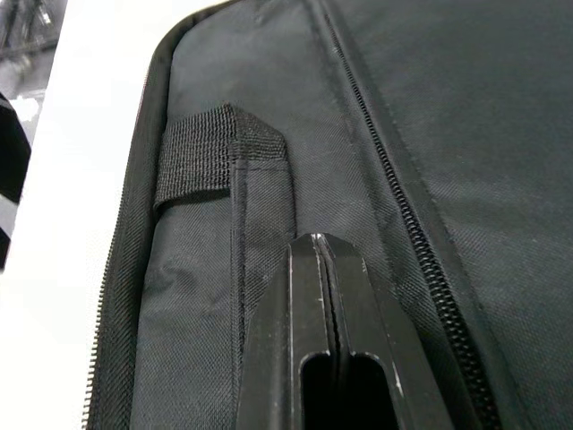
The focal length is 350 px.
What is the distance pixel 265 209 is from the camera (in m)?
0.109

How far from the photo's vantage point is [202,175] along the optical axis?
0.395 feet

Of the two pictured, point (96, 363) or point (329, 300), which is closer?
point (329, 300)

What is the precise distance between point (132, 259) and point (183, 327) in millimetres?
30

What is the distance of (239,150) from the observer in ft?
0.395

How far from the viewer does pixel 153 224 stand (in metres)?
0.122

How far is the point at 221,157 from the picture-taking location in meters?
0.121

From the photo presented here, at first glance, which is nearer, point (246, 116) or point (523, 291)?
point (523, 291)

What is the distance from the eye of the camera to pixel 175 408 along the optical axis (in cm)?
8.6

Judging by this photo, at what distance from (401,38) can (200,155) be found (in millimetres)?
89

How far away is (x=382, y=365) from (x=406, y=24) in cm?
13.3

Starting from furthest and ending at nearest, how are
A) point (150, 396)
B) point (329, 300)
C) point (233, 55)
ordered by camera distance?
1. point (233, 55)
2. point (150, 396)
3. point (329, 300)

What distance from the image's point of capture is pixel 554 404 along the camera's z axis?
0.071m

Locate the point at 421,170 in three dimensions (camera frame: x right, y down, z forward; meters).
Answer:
(0.039, -0.012, 0.103)

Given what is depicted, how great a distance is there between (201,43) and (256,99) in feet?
0.231

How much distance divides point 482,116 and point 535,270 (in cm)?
5.1

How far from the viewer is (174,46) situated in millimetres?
191

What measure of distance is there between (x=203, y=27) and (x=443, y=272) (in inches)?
7.22

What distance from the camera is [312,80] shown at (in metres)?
0.138

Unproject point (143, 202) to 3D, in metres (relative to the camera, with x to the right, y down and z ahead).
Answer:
(-0.051, -0.004, 0.124)

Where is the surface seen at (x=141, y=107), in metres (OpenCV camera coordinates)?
(-0.063, -0.046, 0.152)

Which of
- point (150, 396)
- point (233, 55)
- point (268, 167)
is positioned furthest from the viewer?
point (233, 55)

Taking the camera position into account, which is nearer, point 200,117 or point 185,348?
point 185,348
